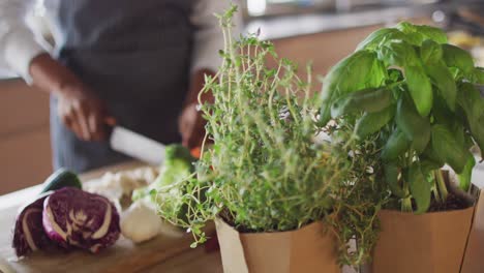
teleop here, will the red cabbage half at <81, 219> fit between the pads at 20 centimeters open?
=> Yes
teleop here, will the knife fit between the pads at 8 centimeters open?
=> Yes
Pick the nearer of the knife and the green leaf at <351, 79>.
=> The green leaf is nearer the lens.
